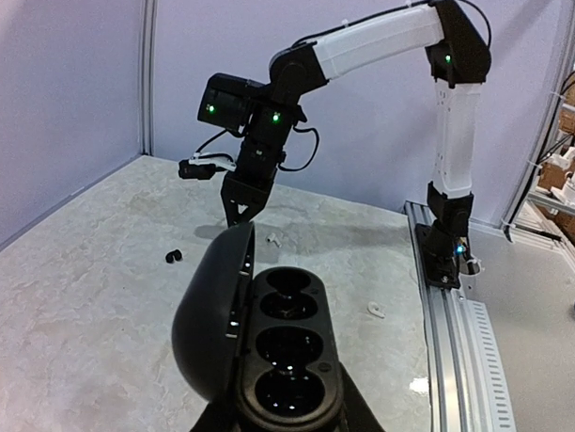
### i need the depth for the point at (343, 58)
36.2 cm

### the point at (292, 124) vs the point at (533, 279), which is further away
the point at (533, 279)

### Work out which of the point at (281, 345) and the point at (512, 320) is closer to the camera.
the point at (281, 345)

